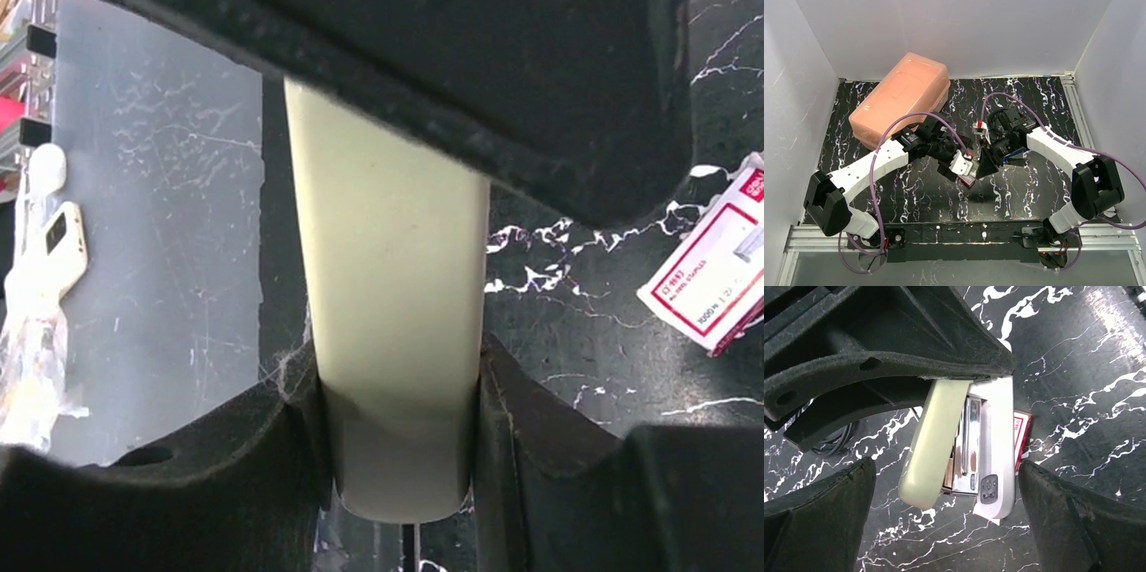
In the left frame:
Prompt: what depth is the stapler seen at (400, 279) at
Response: 9.4cm

Prompt: Is the point at (632, 311) in excess of 50cm from the lens? Write 1 for yes and 0 for no.
Response: 0

Prompt: is the point at (244, 411) behind the point at (142, 65) depth-wise
Write 1 for yes and 0 for no.
Response: 0

Prompt: How far is the point at (149, 32) from where the picture was taken?
Response: 57.2cm

Prompt: What is the depth value of the point at (24, 415)?
Response: 61.4cm

